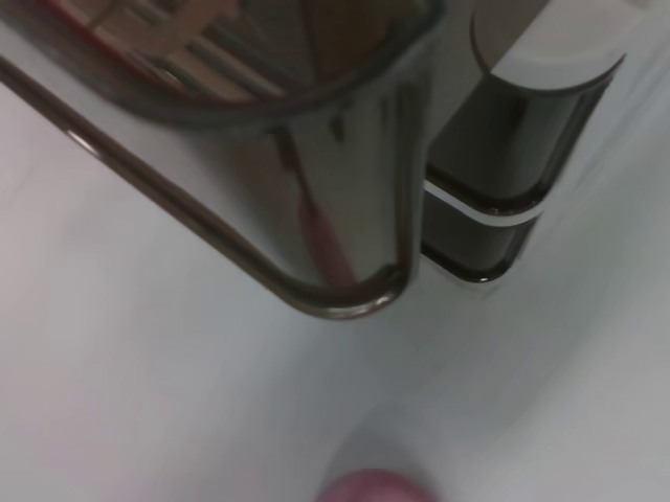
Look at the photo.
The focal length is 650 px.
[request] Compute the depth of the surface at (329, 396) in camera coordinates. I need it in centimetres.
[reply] It's roughly 32.8 cm from the lens.
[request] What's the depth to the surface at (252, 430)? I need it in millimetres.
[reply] I'd say 328 mm.
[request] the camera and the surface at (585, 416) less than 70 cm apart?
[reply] Yep
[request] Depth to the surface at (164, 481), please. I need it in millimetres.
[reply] Close to 327 mm.
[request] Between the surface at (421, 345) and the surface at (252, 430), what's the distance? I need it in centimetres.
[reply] It's about 9.5 cm.
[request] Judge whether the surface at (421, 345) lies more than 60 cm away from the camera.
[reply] Nope
